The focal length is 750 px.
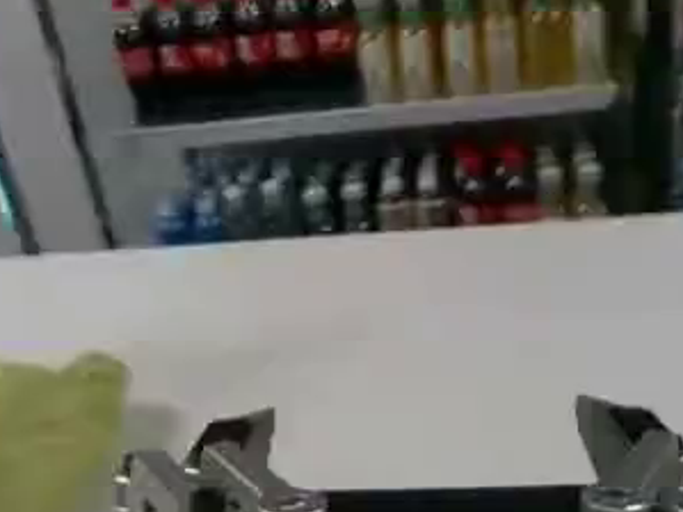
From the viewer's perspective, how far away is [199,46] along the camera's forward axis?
133.1cm

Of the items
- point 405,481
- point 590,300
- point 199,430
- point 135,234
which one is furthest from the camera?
point 135,234

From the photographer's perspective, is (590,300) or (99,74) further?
(99,74)

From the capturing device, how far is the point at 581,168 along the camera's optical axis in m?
1.33

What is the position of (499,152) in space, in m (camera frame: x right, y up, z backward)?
(0.303, 0.197, -1.403)

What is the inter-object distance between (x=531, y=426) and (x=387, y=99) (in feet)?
3.25

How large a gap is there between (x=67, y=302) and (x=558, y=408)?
392 millimetres

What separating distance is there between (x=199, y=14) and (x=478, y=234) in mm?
889

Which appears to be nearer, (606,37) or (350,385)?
(350,385)

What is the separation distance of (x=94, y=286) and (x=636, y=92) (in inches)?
34.72

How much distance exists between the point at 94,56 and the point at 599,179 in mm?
1345

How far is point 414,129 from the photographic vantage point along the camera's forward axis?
1.53 m

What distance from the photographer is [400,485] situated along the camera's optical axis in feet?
1.22

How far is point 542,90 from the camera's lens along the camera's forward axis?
1.27 meters

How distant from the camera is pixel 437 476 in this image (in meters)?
0.37

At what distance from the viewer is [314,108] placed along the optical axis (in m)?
1.34

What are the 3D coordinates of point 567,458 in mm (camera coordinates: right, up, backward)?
(116, -103, -370)

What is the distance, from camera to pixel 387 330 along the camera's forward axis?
50.5cm

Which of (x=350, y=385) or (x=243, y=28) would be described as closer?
(x=350, y=385)

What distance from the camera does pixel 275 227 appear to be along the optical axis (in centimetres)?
144.1

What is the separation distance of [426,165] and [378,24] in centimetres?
29.1

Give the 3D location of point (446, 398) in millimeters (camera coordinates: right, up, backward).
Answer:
(62, -83, -429)

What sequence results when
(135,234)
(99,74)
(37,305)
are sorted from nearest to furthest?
1. (37,305)
2. (135,234)
3. (99,74)
